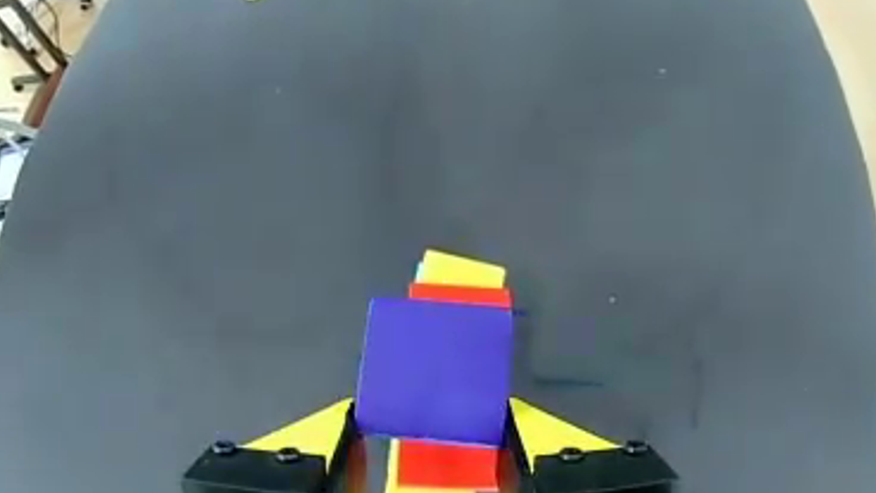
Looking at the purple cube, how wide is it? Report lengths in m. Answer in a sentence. I'd put it at 0.029 meters.
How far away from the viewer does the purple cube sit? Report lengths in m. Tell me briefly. 0.098 meters.
